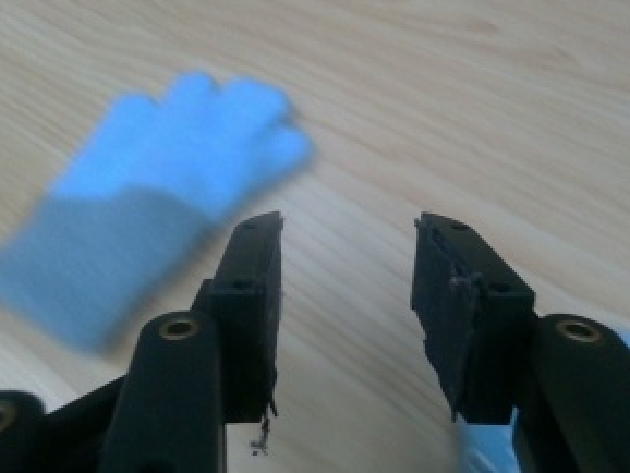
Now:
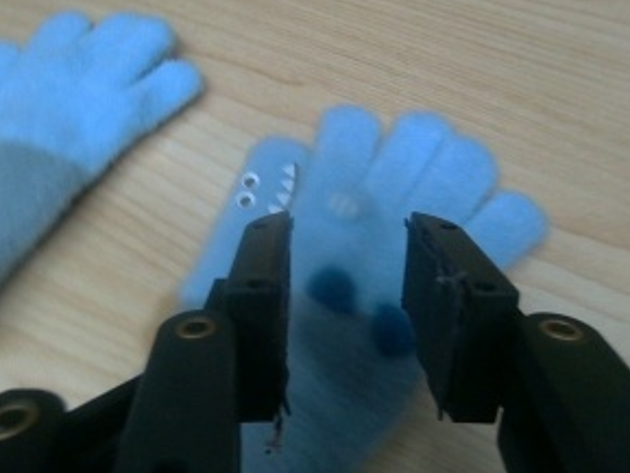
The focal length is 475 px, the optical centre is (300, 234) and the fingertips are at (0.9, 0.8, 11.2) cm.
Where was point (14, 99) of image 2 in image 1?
[149, 147]
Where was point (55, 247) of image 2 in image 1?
[181, 284]
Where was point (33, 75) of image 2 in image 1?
[166, 128]
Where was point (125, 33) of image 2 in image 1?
[246, 96]
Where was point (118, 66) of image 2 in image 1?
[240, 126]
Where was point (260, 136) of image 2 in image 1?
[358, 201]
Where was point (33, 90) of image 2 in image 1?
[166, 142]
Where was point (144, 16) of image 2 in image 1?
[264, 82]
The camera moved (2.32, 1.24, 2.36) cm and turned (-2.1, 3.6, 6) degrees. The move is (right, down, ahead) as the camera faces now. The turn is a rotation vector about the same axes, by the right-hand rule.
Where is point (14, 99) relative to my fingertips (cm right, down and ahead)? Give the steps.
Same point in image 1: (149, 147)
Lens distortion: small
With the camera's turn undone = (149, 147) rotated by (2.1, -3.6, -6) degrees = (105, 145)
Disparity in x = 105 - 14 = 91 px
Pixels from centre = 105 - 300 = -195 px
Depth = (focal length * move right - pixels from centre * move ahead) / disparity = (475 * 2.32 - (-195) * 2.36) / 91 = (1102 - (-460.2)) / 91 = 1562.2 / 91 = 17.2 cm
Right of the camera = (x - centre x) * depth / focal length = (14 - 300) * 17.2 / 475 = -10.4 cm
Down from the camera = (y - centre y) * depth / focal length = (99 - 234) * 17.2 / 475 = -4.9 cm
From the fingertips = (right, down, depth) - fingertips = (-10.4, -4.9, 17.2) - (0.9, 0.8, 11.2) = (-11.3, -5.7, 6.0) cm
Between the fingers? no
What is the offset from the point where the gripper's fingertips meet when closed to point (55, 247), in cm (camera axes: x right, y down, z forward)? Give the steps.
Same point in image 1: (181, 284)
Lens distortion: small
With the camera's turn undone = (181, 284) rotated by (2.1, -3.6, -6) degrees = (154, 281)
Disparity in x = 154 - 55 = 99 px
Pixels from centre = 154 - 300 = -146 px
Depth = (focal length * move right - pixels from centre * move ahead) / disparity = (475 * 2.32 - (-146) * 2.36) / 99 = (1102 - (-344.56)) / 99 = 1446.56 / 99 = 14.6 cm
Right of the camera = (x - centre x) * depth / focal length = (55 - 300) * 14.6 / 475 = -7.5 cm
Down from the camera = (y - centre y) * depth / focal length = (247 - 234) * 14.6 / 475 = 0.4 cm
From the fingertips = (right, down, depth) - fingertips = (-7.5, 0.4, 14.6) - (0.9, 0.8, 11.2) = (-8.4, -0.4, 3.4) cm
Between the fingers? no
